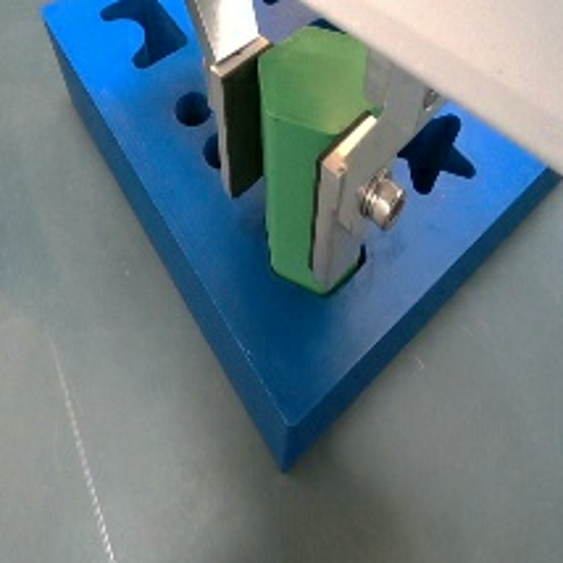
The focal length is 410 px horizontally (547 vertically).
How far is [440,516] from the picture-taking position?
178mm

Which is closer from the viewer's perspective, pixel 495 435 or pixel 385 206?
pixel 385 206

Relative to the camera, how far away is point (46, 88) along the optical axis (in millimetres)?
276

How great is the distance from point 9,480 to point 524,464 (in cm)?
23.3

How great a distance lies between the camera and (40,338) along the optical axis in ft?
0.665

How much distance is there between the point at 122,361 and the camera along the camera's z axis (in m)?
0.200

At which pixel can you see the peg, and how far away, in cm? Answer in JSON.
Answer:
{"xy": [303, 172], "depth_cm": 12.4}

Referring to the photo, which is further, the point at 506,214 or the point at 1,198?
the point at 1,198

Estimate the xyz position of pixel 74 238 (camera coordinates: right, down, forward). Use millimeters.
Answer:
(-117, -18, 228)

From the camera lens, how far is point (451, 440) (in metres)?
0.192

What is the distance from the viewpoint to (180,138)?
19.2 cm

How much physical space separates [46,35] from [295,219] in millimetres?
268

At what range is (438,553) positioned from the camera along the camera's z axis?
17.2cm

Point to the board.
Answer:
(230, 356)

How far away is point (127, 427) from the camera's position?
0.187 m

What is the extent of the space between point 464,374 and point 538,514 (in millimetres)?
53

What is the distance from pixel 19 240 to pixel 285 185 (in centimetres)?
17.6

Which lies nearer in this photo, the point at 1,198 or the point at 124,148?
the point at 124,148

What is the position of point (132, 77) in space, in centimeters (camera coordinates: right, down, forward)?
(-7.5, -7.8, 20.7)
